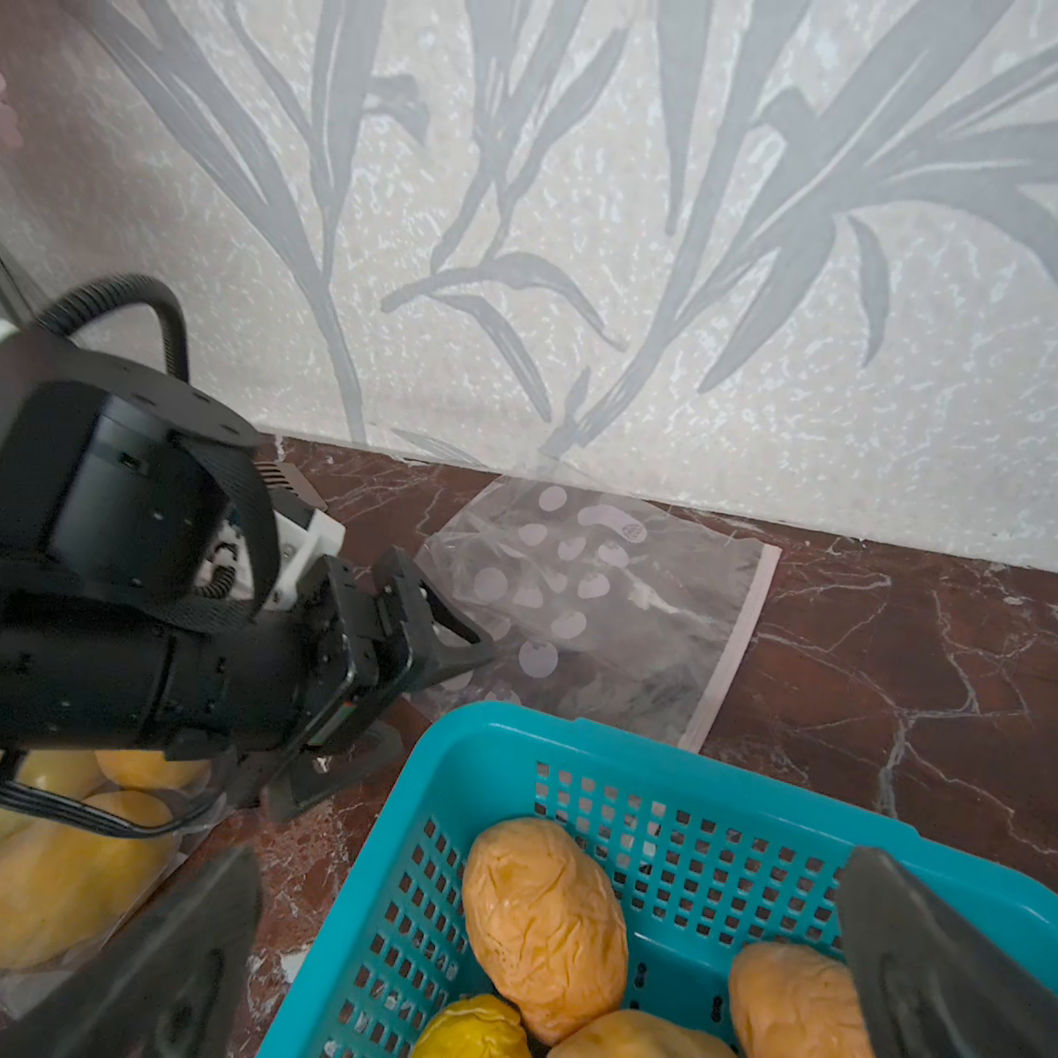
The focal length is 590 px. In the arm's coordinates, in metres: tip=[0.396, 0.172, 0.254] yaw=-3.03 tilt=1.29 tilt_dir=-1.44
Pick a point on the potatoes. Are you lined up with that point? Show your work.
Potatoes: at (543, 927)
Where the gripper would land if it went straight down: below the picture
Offset right in the picture ≈ -0.010 m
Offset up in the picture ≈ 0.042 m
Picture right, in the arm's axes = (cos(yaw), sin(yaw)) = (cos(-3.03), sin(-3.03)) = (-0.994, -0.111)
Picture up, in the arm's axes = (-sin(yaw), cos(yaw)) = (0.111, -0.994)
Move = offset right * picture right + offset up * picture up = -0.010 * (-0.994, -0.111) + 0.042 * (0.111, -0.994) = (0.015, -0.041) m
Goal = tip + move = (0.396, 0.172) + (0.015, -0.041) = (0.411, 0.131) m
Distance to move = sqrt(0.015^2 + (-0.041)^2) = 0.044 m
Lined up (within 0.02 m)? 0.044 >= 0.02, so no
